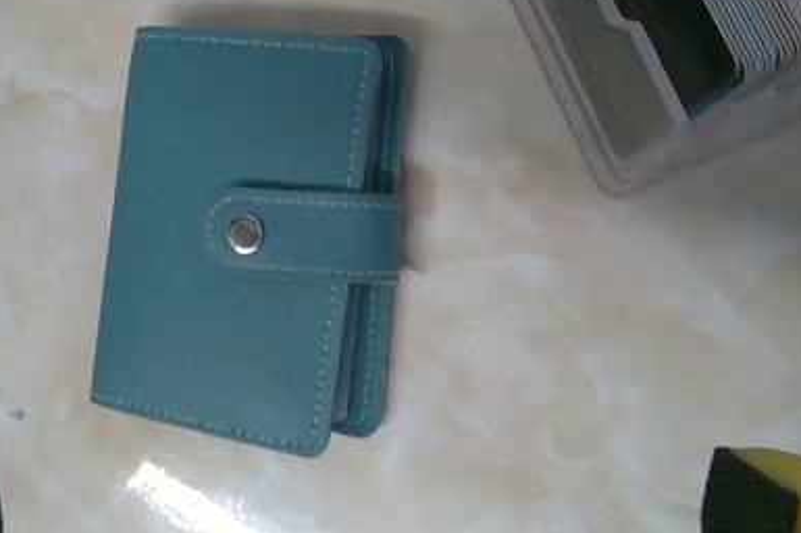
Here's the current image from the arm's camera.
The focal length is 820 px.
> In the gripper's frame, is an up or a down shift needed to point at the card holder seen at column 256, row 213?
down
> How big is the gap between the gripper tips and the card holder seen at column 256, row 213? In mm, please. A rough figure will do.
116
